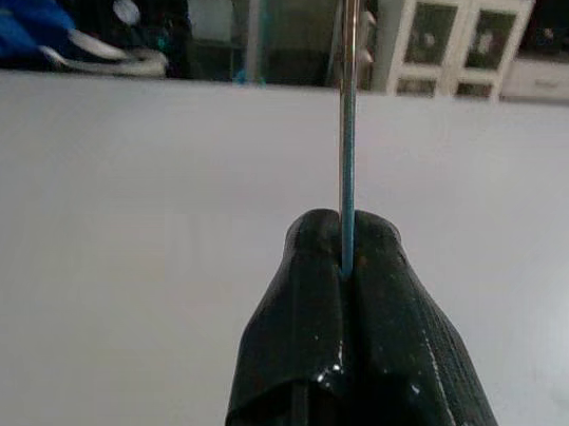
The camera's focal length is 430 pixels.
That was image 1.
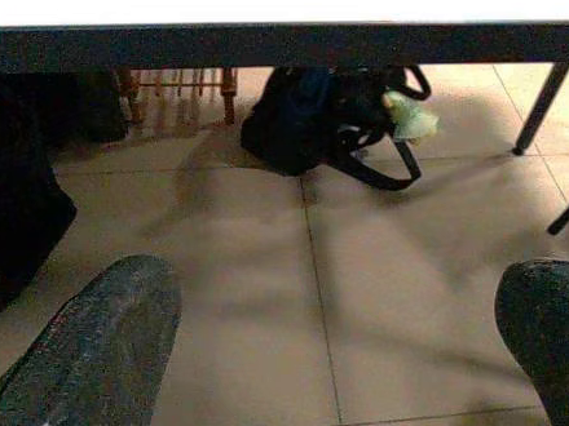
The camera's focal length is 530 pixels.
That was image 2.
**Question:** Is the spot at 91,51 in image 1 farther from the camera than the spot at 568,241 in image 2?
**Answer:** No

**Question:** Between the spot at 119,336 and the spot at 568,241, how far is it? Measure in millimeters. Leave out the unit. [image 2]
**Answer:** 1114

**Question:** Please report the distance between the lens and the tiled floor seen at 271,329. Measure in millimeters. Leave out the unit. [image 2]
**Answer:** 867

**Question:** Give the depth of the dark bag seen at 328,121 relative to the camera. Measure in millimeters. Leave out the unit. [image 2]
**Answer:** 1043

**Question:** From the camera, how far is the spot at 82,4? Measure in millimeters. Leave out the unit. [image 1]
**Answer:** 854

